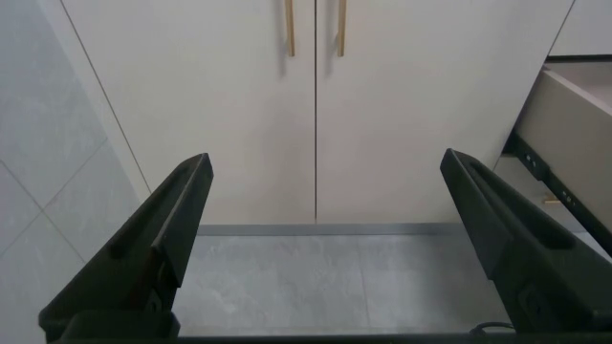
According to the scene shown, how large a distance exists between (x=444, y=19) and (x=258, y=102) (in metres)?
0.360

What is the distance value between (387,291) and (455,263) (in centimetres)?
22.4

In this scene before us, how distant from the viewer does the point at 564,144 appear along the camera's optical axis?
0.524m

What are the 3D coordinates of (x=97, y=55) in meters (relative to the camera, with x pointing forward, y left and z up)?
(0.550, 0.375, 0.221)

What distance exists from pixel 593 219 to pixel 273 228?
0.721 metres

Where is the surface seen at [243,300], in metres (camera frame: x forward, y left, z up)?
(0.798, 0.159, -0.316)

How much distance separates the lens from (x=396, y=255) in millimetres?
890

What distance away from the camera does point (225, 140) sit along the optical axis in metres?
0.672

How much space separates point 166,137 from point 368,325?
0.635 m

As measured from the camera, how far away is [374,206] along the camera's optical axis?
808 millimetres

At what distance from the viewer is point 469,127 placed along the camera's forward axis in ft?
2.120

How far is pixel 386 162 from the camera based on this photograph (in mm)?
713

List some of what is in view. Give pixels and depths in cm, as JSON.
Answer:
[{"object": "doors", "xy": [402, 96], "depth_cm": 60.3}]

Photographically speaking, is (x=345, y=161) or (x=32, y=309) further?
(x=345, y=161)

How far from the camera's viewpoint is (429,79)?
581 millimetres

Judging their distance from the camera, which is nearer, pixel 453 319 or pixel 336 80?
pixel 336 80

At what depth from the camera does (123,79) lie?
578 mm
